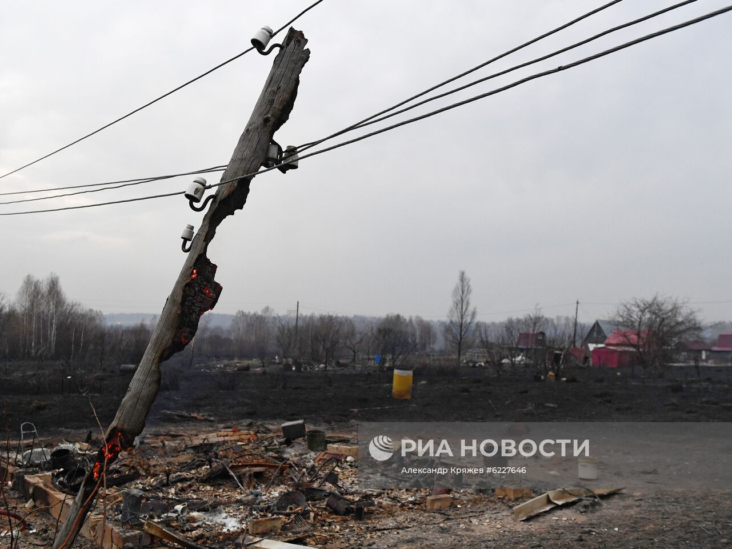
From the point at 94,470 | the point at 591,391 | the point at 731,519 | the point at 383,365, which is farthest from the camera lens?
the point at 383,365

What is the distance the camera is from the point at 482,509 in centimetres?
787

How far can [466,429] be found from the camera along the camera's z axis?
14.4 meters

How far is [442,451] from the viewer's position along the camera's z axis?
38.4 feet

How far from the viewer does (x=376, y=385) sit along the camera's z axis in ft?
78.2

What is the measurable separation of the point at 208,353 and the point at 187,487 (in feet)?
168

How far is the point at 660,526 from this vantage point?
6425mm

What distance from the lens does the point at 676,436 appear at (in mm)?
13107

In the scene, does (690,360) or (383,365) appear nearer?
(383,365)

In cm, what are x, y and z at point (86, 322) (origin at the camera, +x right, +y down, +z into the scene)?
(-2691, 462, 5435)

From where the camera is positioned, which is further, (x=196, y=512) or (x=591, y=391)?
(x=591, y=391)

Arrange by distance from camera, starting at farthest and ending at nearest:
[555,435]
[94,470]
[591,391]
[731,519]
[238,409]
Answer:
[591,391]
[238,409]
[555,435]
[731,519]
[94,470]

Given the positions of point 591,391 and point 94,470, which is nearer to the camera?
point 94,470

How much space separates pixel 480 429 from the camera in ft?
46.5

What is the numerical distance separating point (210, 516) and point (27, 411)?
36.4 ft

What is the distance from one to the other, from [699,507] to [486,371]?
25.9 metres

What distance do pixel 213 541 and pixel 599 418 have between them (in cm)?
1228

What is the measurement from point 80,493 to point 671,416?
52.9 feet

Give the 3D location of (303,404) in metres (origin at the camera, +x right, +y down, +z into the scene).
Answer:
(-2.05, 4.28, 18.65)

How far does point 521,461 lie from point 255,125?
9009mm

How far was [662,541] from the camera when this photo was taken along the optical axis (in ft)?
19.5

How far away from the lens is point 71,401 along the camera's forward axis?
17.7 meters

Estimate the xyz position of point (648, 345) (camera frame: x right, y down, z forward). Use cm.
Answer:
(1568, 394, 3181)
